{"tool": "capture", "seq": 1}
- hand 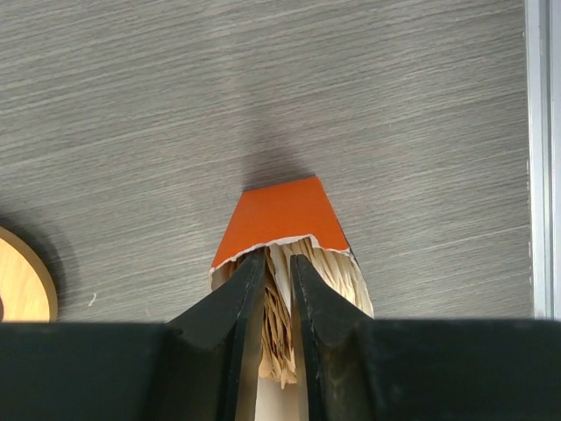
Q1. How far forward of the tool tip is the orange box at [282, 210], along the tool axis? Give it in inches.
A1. about 1.6 inches

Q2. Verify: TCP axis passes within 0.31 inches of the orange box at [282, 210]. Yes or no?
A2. no

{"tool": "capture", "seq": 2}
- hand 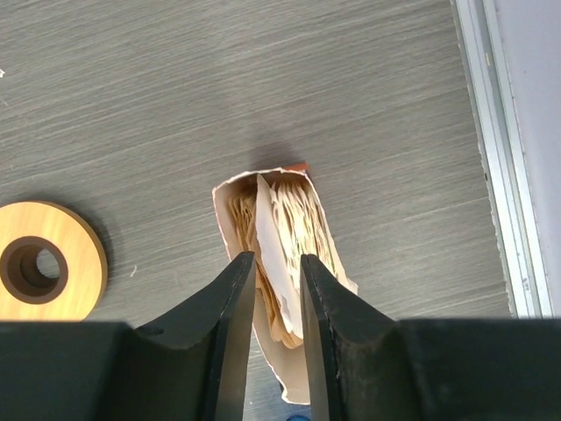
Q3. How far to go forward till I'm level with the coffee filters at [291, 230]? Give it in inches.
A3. about 1.7 inches

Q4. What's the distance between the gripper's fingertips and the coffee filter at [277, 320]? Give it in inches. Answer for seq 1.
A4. about 0.9 inches

